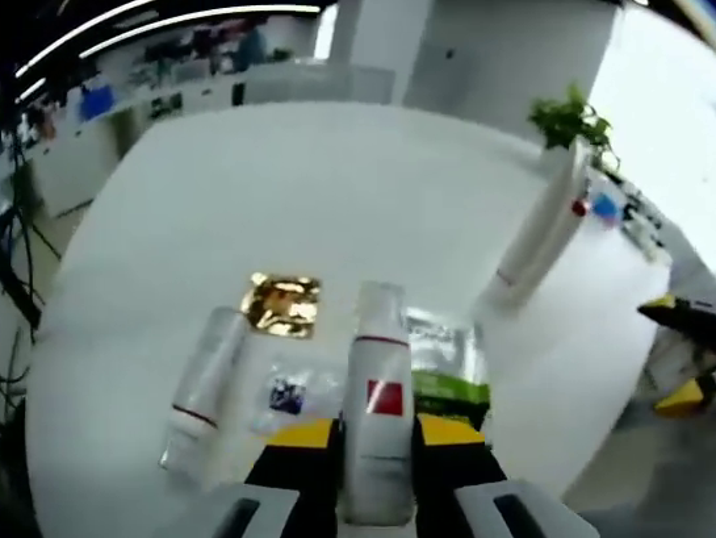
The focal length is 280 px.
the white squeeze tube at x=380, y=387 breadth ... 3cm
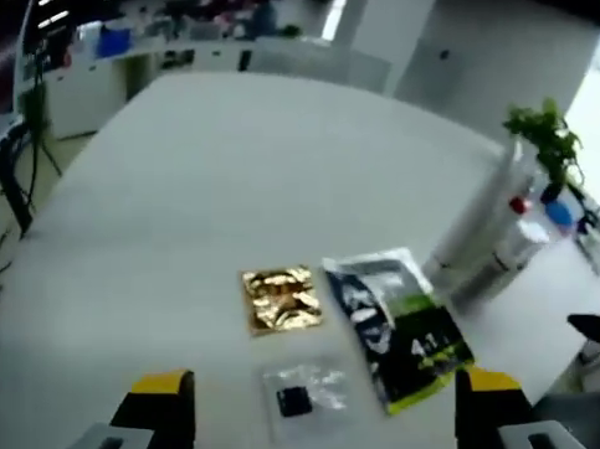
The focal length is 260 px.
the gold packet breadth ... 6cm
